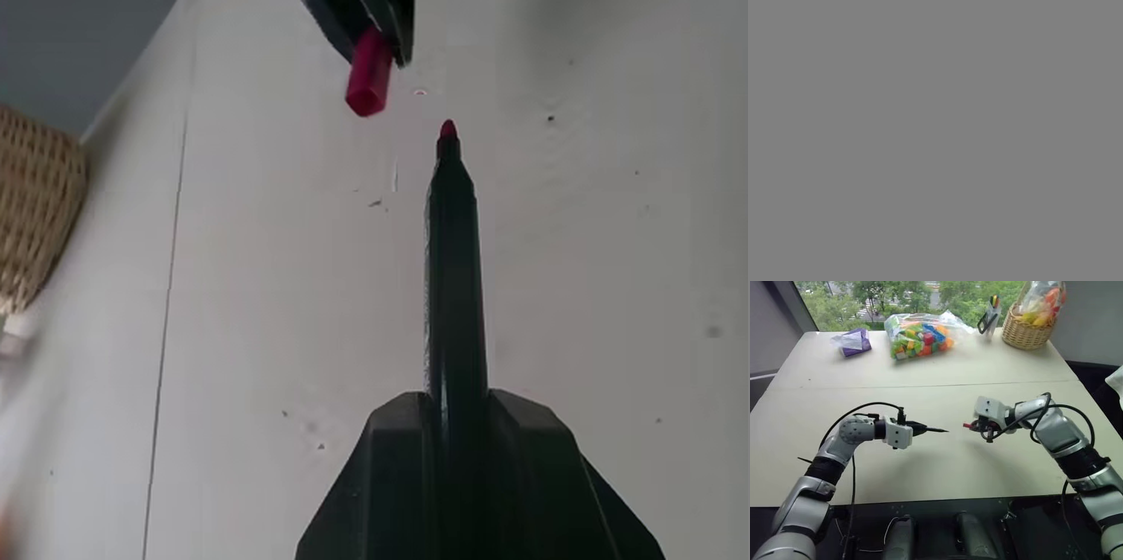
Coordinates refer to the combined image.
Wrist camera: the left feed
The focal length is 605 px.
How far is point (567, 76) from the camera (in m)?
0.163
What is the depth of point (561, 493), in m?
0.067
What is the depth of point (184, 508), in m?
0.228
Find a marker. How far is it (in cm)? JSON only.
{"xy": [452, 303], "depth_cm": 9.6}
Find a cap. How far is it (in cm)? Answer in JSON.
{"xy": [366, 73], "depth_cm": 17.5}
